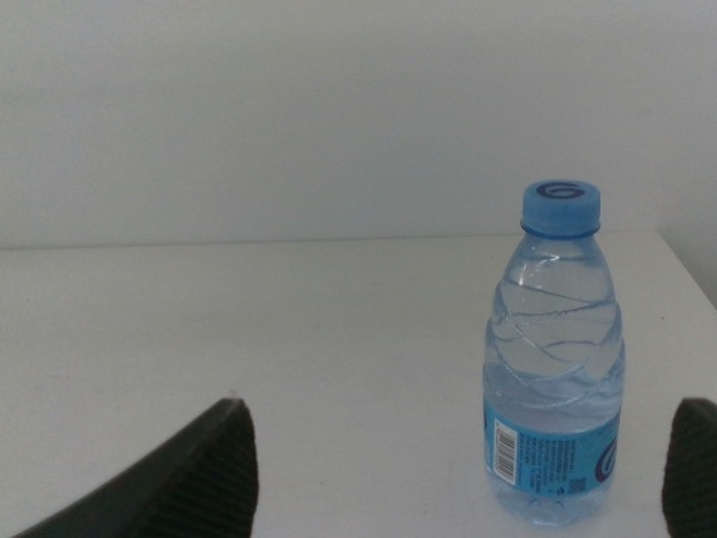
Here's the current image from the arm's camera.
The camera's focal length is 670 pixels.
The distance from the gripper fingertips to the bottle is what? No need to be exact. The bottle lies roughly 0.17 meters from the fingertips.
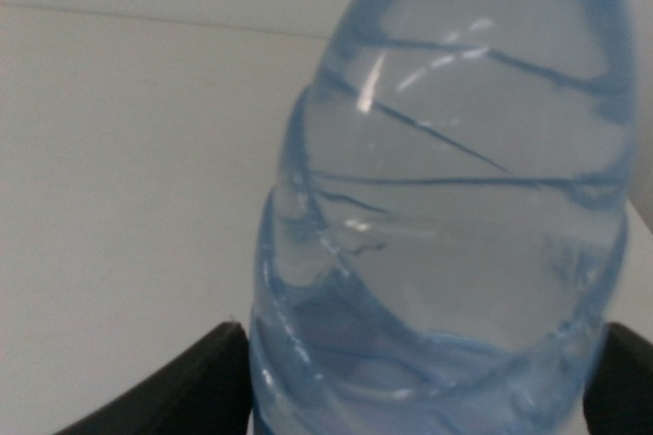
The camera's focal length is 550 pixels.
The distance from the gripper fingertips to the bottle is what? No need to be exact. The bottle lies roughly 0.13 meters from the fingertips.
